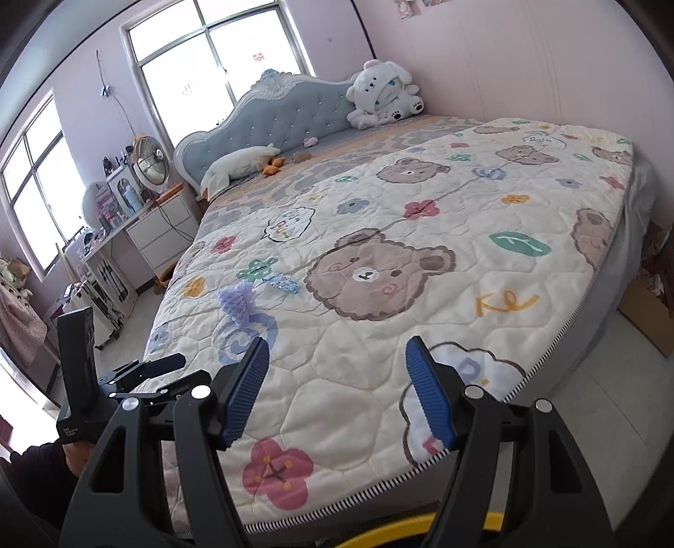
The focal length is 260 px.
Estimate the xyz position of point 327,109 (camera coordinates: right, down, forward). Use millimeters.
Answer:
(-97, -1417, 1911)

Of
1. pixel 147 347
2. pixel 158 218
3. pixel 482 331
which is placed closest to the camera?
pixel 482 331

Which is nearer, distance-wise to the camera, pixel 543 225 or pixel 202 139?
pixel 543 225

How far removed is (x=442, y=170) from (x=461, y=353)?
58.6cm

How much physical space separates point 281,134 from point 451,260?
6.628 feet

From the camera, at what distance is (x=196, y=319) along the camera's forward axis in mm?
428

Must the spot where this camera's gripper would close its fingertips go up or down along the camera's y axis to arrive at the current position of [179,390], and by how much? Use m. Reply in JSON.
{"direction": "down", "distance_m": 0.062}

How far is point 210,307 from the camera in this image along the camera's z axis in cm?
45.0

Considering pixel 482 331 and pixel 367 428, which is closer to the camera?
pixel 367 428

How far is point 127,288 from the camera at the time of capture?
6.813ft

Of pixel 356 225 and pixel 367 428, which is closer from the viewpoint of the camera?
pixel 367 428

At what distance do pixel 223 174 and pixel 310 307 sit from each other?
5.568ft

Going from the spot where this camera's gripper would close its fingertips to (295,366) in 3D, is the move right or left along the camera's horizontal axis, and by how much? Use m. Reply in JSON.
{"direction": "left", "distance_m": 0.053}

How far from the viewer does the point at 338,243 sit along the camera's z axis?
49.5cm

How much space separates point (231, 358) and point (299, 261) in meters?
0.229

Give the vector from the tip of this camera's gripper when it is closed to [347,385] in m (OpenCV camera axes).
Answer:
(0.008, 0.083, 0.131)

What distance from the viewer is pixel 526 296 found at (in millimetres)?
261

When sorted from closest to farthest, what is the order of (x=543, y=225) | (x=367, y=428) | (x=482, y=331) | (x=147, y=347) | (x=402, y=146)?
1. (x=367, y=428)
2. (x=482, y=331)
3. (x=543, y=225)
4. (x=147, y=347)
5. (x=402, y=146)

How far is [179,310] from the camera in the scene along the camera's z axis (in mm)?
470

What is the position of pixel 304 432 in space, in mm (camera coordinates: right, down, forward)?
(-35, 162, 229)

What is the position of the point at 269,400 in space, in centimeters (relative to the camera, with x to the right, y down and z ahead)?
(-8.0, 14.5, 26.6)

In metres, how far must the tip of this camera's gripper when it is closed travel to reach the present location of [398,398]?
0.149

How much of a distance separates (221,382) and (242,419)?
0.053 feet

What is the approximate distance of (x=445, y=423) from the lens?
0.069m

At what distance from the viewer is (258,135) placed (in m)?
1.841

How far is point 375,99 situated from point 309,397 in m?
2.174

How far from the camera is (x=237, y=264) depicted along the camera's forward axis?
1.856 ft
